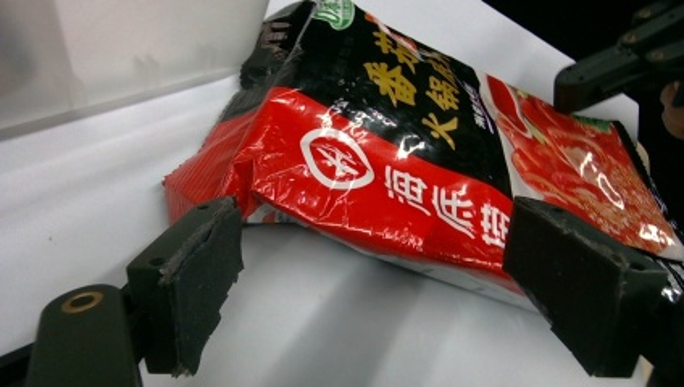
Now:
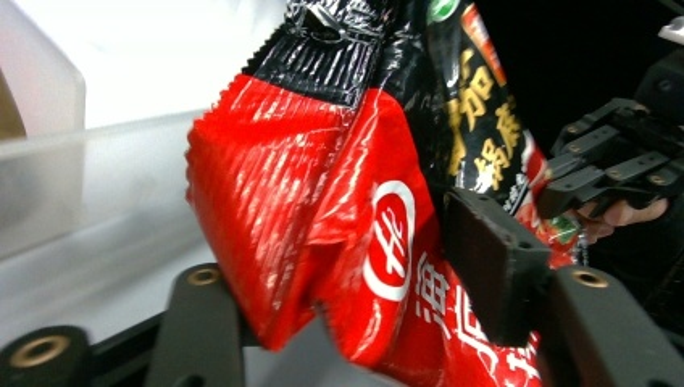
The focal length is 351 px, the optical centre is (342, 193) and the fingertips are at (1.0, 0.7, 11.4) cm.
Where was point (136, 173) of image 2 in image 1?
[134, 52]
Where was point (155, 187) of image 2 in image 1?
[159, 68]
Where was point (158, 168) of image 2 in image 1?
[161, 50]
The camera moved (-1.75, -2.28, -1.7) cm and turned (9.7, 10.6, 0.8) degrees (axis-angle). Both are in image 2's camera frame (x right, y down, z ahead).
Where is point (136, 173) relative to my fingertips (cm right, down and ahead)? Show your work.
Match in image 1: (134, 52)
Lens distortion: small
Without the rotation = (134, 52) rotated by (-9.7, -10.6, -0.8) degrees = (48, 107)
Parallax in x = 48 - 136 = -88 px
Pixels from centre = 48 - 342 = -294 px
Depth = (focal length * move right - pixels from centre * move ahead) / parallax = (351 * (-1.75) - (-294) * (-1.7)) / (-88) = (-614.25 - 499.8) / (-88) = -1114.05 / (-88) = 12.7 cm
Right of the camera = (x - centre x) * depth / focal length = (136 - 342) * 12.7 / 351 = -7.5 cm
Down from the camera = (y - centre y) * depth / focal length = (173 - 193) * 12.7 / 351 = -0.7 cm
From the fingertips = (right, down, depth) - fingertips = (-7.5, -0.7, 12.7) - (1.0, 0.7, 11.4) = (-8.5, -1.4, 1.3) cm
Would closing now pinch that exact spot? no
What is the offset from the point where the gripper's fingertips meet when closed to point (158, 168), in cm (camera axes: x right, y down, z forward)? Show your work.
Match in image 1: (161, 50)
Lens distortion: small
Without the rotation = (161, 50) rotated by (-9.7, -10.6, -0.8) degrees = (81, 106)
Parallax in x = 81 - 158 = -77 px
Pixels from centre = 81 - 342 = -261 px
Depth = (focal length * move right - pixels from centre * move ahead) / parallax = (351 * (-1.75) - (-261) * (-1.7)) / (-77) = (-614.25 - 443.7) / (-77) = -1057.95 / (-77) = 13.7 cm
Right of the camera = (x - centre x) * depth / focal length = (158 - 342) * 13.7 / 351 = -7.2 cm
Down from the camera = (y - centre y) * depth / focal length = (168 - 193) * 13.7 / 351 = -1.0 cm
From the fingertips = (right, down, depth) - fingertips = (-7.2, -1.0, 13.7) - (1.0, 0.7, 11.4) = (-8.2, -1.7, 2.3) cm
Would closing now pinch that exact spot? no
